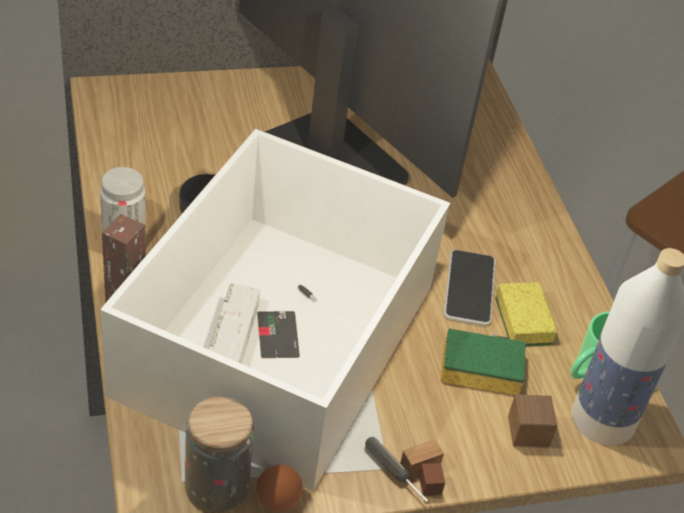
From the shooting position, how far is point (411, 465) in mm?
1473

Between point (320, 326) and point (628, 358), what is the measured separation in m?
0.44

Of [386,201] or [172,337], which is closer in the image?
[172,337]

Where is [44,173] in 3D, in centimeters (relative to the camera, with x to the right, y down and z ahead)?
(-80.8, -22.7, 320.4)

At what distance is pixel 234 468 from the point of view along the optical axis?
1.36m

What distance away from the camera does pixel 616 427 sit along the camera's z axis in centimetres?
153.3

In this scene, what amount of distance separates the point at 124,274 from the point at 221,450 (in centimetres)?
29.8

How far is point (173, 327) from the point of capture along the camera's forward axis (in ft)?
5.32

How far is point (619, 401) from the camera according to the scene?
1497mm

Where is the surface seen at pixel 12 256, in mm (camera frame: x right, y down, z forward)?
(-833, -1, 2976)

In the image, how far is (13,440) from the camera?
2588 millimetres

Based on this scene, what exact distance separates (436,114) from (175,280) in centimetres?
42.6

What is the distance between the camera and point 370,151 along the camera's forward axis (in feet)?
6.30

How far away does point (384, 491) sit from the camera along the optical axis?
4.835ft

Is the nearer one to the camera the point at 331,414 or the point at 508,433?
the point at 331,414

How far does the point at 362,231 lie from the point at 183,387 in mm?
399

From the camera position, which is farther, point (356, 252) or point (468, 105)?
point (356, 252)
